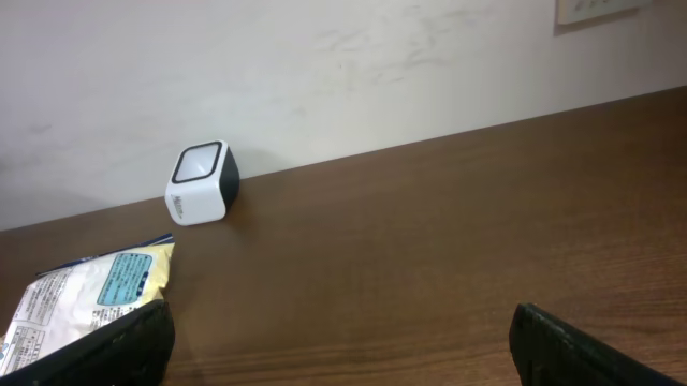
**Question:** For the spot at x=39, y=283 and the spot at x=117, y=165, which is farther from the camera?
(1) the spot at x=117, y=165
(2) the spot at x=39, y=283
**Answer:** 1

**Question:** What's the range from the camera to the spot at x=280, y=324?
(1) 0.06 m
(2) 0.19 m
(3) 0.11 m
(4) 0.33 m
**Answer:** 4

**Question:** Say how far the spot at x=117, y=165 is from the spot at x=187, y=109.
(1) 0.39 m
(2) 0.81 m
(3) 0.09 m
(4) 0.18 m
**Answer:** 4

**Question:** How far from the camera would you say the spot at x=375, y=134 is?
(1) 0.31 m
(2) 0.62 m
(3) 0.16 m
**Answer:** 2

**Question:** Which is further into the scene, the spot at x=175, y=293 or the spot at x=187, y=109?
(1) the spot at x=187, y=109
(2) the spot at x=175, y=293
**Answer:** 1

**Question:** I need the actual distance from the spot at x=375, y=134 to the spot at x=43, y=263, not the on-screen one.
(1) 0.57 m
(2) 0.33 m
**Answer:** 1

